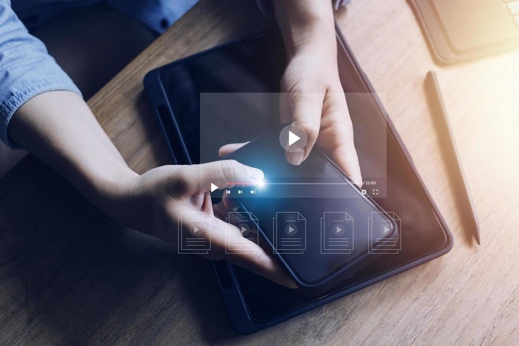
What is the depth value of the stylus pen?
Options: 19.8 cm | 59.9 cm | 34.5 cm | 104.2 cm
34.5 cm
What is the depth value of the smartphone?
Options: 29.2 cm | 51.7 cm | 9.3 cm | 16.5 cm
29.2 cm
What is the depth value of pixel (379, 113)?
Options: 34.4 cm | 23.7 cm
34.4 cm
What is the depth value of the black tablet case?
Options: 21.3 cm | 32.2 cm
32.2 cm
What is the depth value of the tablet computer?
Options: 34.9 cm | 105.4 cm | 183.2 cm | 60.7 cm
34.9 cm
